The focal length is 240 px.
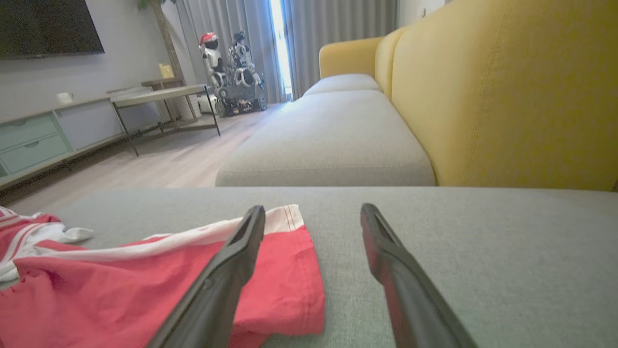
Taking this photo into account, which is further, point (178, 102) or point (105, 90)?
point (178, 102)

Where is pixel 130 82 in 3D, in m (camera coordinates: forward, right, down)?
(2.627, -2.028, -1.259)

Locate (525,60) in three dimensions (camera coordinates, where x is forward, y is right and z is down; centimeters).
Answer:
(35.0, 33.3, -20.6)

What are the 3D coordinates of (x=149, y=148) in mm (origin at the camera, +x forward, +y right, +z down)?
(2207, -1503, -425)

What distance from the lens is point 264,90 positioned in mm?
3399

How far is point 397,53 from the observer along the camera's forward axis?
4.013ft

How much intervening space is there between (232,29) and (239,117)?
142.7 centimetres

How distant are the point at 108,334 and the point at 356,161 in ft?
1.629

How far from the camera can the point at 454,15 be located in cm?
50.6

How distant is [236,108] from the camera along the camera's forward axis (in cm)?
320.6

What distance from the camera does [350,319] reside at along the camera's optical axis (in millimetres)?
180

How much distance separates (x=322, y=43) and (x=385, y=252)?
3797 millimetres

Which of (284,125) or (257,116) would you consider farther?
(257,116)

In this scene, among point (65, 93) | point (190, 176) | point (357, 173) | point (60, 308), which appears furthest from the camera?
point (65, 93)

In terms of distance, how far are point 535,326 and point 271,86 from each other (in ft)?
12.909

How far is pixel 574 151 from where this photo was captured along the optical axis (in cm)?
39.2

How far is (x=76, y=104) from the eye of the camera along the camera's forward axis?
1795mm

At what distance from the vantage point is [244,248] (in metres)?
0.085

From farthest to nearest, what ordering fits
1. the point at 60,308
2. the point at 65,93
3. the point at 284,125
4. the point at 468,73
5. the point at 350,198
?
the point at 65,93, the point at 284,125, the point at 468,73, the point at 350,198, the point at 60,308

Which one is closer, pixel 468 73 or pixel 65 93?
pixel 468 73

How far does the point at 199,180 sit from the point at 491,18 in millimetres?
1442

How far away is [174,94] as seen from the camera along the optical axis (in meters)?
1.979

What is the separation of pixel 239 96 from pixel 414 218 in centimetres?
340.7
